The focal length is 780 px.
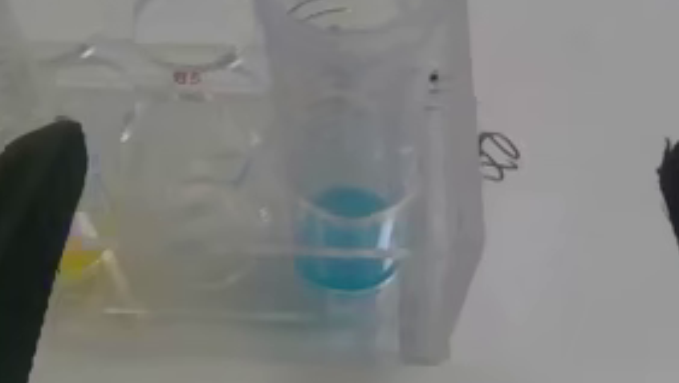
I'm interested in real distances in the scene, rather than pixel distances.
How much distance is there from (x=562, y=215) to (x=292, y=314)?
0.087 metres

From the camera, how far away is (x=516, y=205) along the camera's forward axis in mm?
240

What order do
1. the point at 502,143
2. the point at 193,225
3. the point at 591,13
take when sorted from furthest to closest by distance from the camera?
the point at 591,13 → the point at 502,143 → the point at 193,225

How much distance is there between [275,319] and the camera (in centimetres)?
22.0

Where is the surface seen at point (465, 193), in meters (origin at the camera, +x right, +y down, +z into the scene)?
(0.038, 0.001, 0.241)

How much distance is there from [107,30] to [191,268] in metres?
0.097

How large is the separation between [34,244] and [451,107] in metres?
0.179

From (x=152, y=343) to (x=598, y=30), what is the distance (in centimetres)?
18.2

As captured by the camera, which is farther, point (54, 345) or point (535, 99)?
point (535, 99)

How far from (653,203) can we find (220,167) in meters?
0.132

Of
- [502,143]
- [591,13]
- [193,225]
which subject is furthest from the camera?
[591,13]

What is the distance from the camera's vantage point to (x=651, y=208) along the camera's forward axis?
0.241 metres

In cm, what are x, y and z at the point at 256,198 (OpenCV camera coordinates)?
(-2.2, 0.2, 20.7)

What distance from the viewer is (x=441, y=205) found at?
0.780 feet

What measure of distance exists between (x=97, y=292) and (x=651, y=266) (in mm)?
161

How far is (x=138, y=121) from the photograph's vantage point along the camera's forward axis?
21.8cm

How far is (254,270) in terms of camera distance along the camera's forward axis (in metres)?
0.223

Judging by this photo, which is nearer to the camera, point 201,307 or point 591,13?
point 201,307

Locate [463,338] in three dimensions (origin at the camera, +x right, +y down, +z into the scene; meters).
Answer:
(0.034, 0.041, 0.219)

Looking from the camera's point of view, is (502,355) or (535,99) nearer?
(502,355)

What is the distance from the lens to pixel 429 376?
0.700 feet

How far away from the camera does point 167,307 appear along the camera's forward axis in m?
0.220

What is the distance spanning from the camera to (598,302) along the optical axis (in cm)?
22.5
